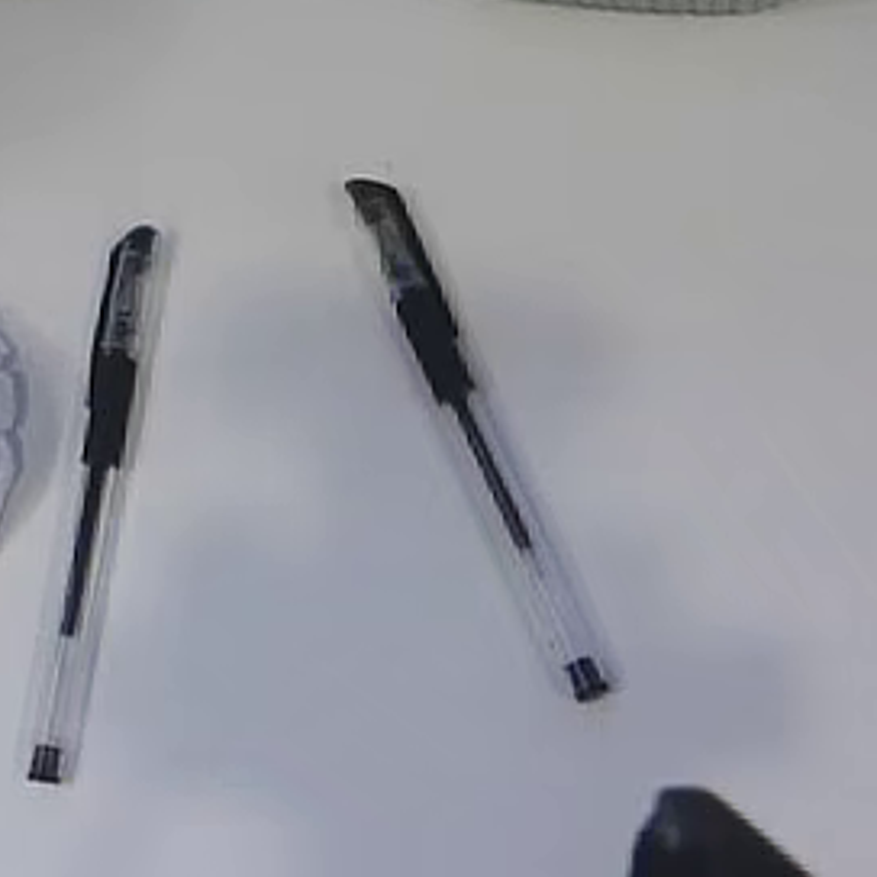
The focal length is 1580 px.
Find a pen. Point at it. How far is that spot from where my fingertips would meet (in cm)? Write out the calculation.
Where the fingertips would meet: pixel (259, 840), depth ≈ 12.1 cm
Pen: pixel (507, 507), depth ≈ 38.6 cm
Forward = object depth - fingertip depth = 38.6 - 12.1 = 26.5 cm
Right of the fingertips ≈ 5.8 cm
Down from the fingertips ≈ -2.6 cm
Total distance = sqrt(forward^2 + right^2 + down^2) = sqrt(26.5^2 + 5.8^2 + (-2.6)^2) = 27.3 cm
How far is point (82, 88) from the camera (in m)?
0.458
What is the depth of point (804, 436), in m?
0.380
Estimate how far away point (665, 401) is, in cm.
39.0
